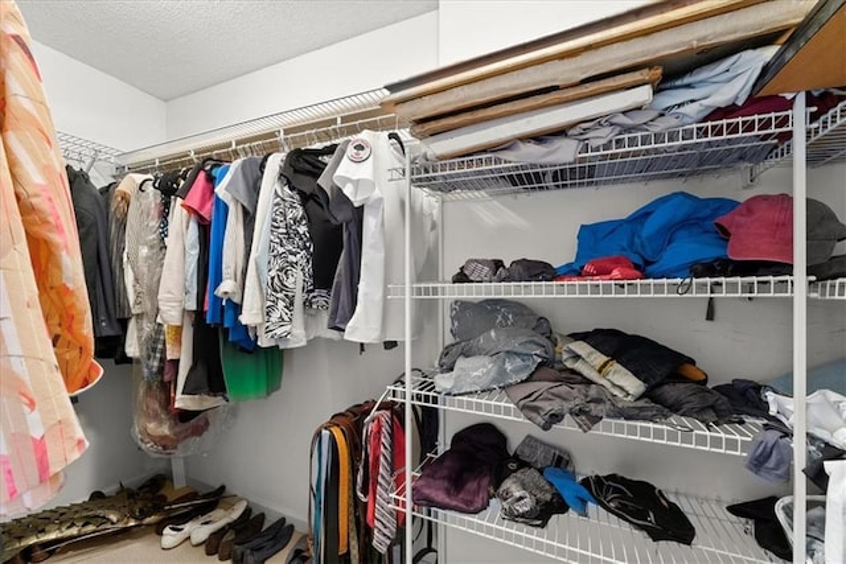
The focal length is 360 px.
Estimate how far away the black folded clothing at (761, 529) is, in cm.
84.4
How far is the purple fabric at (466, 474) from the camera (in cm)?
105.5
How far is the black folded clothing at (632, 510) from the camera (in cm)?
89.4
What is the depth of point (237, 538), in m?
1.594
